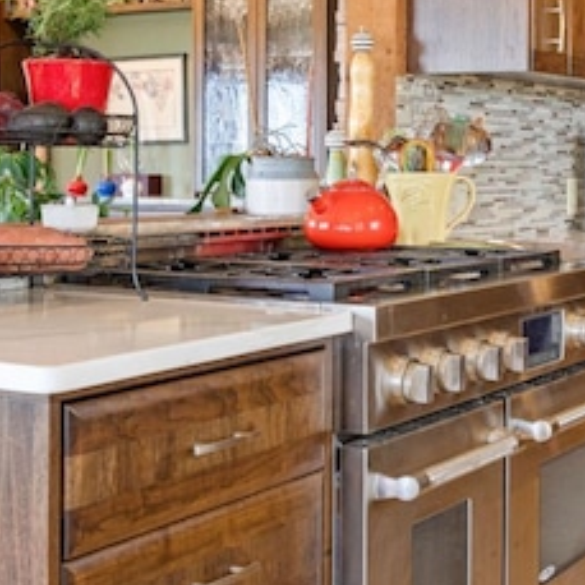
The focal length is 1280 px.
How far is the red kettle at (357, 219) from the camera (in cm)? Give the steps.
Endpoints: (303, 221), (399, 221)
Real size ≈ 19.2 cm
Size in the image = 399 − 303 = 96 px
Distance = focal length × real size ÷ size in the image = 1280 × 19.2 ÷ 96 = 256.0 cm
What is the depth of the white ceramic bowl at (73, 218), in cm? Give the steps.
Endpoints: (40, 212), (99, 219)
Real size ≈ 10.2 cm
Size in the image = √((99 − 40)² + (219 − 212)²) = 59 px
Distance = focal length × real size ÷ size in the image = 1280 × 10.2 ÷ 59 = 221.3 cm
